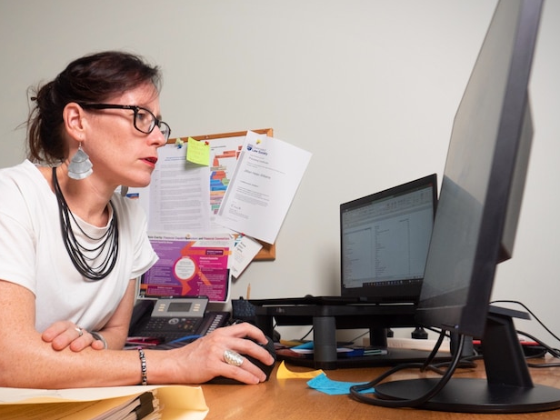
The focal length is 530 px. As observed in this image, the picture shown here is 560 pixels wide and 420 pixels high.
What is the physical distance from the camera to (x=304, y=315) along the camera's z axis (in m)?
1.12

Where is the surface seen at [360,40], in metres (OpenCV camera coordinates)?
(0.27, -0.58, 1.86)

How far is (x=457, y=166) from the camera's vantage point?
0.77 metres

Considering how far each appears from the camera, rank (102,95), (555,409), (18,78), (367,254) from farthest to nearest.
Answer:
(18,78) → (367,254) → (102,95) → (555,409)

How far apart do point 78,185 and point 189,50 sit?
3.32 ft

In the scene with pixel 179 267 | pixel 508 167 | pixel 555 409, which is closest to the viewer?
pixel 508 167

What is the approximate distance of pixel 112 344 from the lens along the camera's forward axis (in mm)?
1203

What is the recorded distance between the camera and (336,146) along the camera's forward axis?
5.98ft

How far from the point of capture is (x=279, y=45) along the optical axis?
1.92m

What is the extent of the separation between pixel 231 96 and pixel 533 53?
1.55 meters

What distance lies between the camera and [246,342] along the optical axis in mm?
947

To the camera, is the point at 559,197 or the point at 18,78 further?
the point at 18,78

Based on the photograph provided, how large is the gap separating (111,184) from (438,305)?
0.80 m

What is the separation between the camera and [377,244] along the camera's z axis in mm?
1480

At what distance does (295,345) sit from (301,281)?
273mm

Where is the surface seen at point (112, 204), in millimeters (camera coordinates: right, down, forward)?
(-420, -15, 1305)

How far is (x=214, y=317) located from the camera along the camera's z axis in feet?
5.16

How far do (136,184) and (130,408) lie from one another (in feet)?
2.54

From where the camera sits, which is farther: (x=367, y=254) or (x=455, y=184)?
(x=367, y=254)

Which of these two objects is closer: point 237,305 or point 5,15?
point 237,305

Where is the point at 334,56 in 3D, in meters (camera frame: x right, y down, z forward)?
(0.19, -0.53, 1.87)

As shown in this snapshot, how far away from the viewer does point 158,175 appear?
1937 mm

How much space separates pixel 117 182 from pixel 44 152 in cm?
26
